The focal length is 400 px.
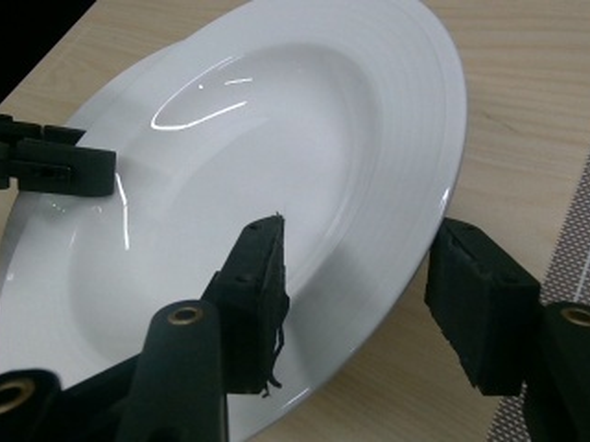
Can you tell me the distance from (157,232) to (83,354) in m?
0.064

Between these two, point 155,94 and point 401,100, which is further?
point 155,94

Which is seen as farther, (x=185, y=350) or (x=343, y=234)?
(x=343, y=234)

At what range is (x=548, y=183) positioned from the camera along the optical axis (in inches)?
6.98

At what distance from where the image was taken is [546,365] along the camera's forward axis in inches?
2.45

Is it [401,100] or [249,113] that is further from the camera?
[249,113]

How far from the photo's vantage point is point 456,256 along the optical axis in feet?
0.268

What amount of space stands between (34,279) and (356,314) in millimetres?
175

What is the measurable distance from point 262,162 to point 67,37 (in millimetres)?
371

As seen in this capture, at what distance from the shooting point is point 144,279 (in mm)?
197

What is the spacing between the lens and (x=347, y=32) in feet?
0.571

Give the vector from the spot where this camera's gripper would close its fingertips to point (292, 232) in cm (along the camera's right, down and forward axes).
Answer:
(-1.7, -0.3, 6.3)

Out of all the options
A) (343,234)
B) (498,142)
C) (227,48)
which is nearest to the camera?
(343,234)

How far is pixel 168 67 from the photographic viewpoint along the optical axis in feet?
0.775

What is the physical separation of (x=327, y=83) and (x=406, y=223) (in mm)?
109

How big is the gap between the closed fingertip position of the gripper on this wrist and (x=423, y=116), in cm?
4.4

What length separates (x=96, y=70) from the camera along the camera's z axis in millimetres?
384

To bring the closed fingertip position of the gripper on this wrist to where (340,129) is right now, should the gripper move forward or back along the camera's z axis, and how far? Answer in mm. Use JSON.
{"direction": "forward", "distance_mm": 66}

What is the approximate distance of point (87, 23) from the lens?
0.440 meters

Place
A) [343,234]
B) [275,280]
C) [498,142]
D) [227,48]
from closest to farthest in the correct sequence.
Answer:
[275,280] < [343,234] < [498,142] < [227,48]

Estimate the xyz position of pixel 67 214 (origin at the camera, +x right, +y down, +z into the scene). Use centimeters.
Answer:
(-11.7, -0.3, 21.4)

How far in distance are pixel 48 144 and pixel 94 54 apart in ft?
0.843

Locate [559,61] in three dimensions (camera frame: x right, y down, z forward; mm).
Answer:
(141, -85, 203)

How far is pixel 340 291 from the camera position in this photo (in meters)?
0.099

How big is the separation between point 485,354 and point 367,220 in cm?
4.8

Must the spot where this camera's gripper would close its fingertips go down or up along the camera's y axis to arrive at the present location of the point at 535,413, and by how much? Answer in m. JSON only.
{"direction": "down", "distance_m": 0.025}

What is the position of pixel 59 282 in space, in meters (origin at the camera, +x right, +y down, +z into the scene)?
(-0.110, 0.029, 0.195)
